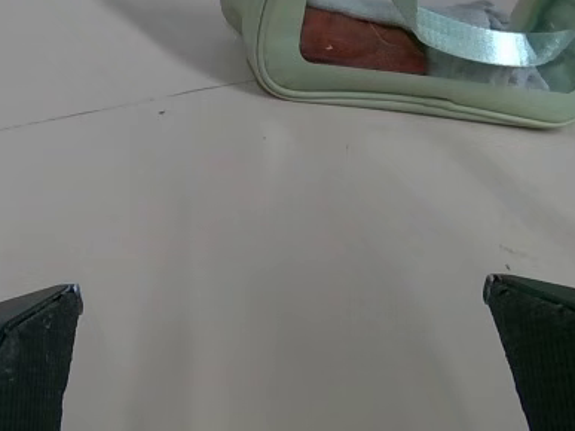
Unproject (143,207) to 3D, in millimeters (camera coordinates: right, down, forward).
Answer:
(-60, -3, 240)

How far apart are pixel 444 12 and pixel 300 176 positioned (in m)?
0.157

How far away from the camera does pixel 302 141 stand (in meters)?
0.326

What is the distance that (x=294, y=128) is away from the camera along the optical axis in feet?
1.101

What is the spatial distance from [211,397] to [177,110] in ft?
0.602

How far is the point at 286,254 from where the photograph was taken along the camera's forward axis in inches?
9.46

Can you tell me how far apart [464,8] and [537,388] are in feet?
1.175

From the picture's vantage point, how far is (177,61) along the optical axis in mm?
363

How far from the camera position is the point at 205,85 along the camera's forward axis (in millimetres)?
347

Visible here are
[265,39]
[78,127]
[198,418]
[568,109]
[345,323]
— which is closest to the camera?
[198,418]

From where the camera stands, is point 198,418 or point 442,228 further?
point 442,228

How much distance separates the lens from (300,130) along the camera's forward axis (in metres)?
0.336

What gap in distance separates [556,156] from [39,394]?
0.398m

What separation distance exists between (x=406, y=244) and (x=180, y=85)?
0.159 metres

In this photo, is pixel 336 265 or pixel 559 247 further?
pixel 559 247

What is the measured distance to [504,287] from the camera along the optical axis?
10.1 centimetres

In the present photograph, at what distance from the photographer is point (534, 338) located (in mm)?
90

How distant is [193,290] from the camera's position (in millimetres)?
209

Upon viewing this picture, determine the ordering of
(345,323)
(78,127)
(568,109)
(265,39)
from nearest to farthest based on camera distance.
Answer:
(345,323)
(78,127)
(265,39)
(568,109)

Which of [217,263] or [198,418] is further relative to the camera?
[217,263]

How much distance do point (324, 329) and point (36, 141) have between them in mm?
152

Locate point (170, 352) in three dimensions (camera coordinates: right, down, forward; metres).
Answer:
(-0.038, 0.044, 0.183)

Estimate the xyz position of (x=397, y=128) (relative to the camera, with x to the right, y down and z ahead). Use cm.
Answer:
(6.7, -5.3, 37.3)
